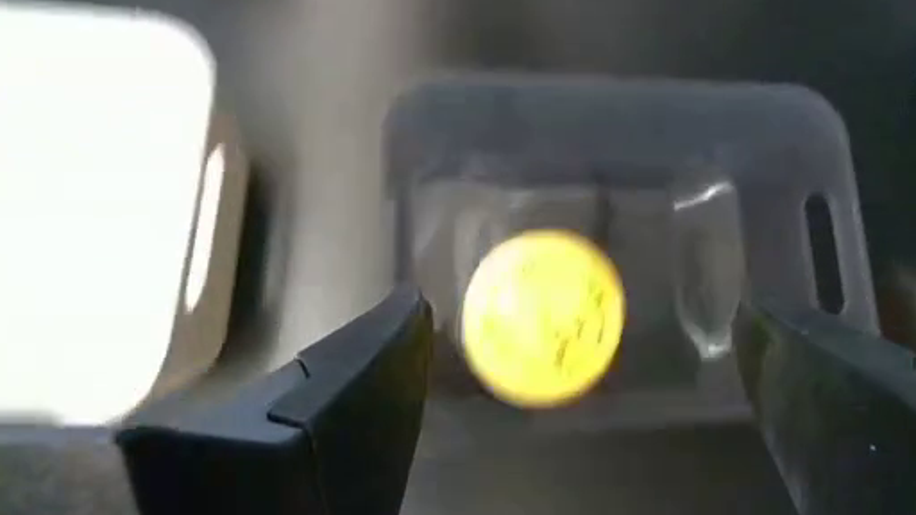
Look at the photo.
<question>How much does the wrist need to advance for the fingertips to be even with the yellow lid at (544,317)?</question>
<answer>The yellow lid at (544,317) is 0.06 m ahead.</answer>
<question>Horizontal and vertical move so the jaws point at the yellow lid at (544,317)?</question>
<answer>Just 0.01 m left and 0.04 m down.</answer>
